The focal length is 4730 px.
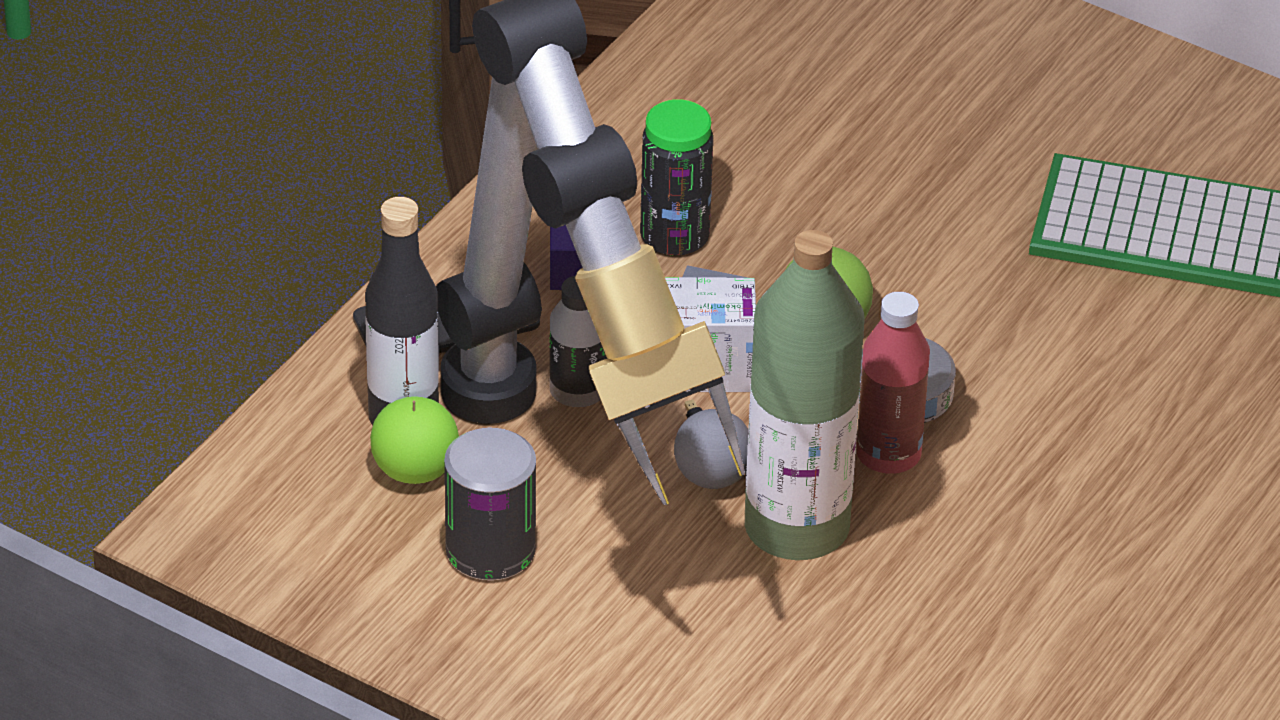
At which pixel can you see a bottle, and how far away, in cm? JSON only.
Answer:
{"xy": [804, 407], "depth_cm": 378.2}

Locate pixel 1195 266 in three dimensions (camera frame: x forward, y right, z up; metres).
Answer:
(4.156, 0.488, 0.082)

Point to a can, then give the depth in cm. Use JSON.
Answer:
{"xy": [490, 503], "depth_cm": 381.1}

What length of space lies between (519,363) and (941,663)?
0.47 m

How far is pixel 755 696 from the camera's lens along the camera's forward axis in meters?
3.79

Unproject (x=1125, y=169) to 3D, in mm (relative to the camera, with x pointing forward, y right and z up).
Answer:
(4249, 436, 171)

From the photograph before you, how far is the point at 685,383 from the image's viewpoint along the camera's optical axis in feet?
12.12

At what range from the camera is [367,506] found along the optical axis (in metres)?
3.94

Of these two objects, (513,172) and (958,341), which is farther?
(958,341)

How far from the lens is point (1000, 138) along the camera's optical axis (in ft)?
14.11

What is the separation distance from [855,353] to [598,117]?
61.8cm

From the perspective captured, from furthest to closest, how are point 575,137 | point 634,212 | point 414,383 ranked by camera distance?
point 634,212 → point 414,383 → point 575,137

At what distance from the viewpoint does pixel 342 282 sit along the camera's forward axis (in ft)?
16.63

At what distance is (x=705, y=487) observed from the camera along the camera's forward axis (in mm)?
3943

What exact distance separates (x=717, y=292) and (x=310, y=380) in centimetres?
35.6

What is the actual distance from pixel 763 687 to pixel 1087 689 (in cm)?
26.0

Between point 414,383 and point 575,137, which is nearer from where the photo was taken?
point 575,137

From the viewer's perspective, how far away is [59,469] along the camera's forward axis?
15.921 ft

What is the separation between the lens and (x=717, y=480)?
154.59 inches
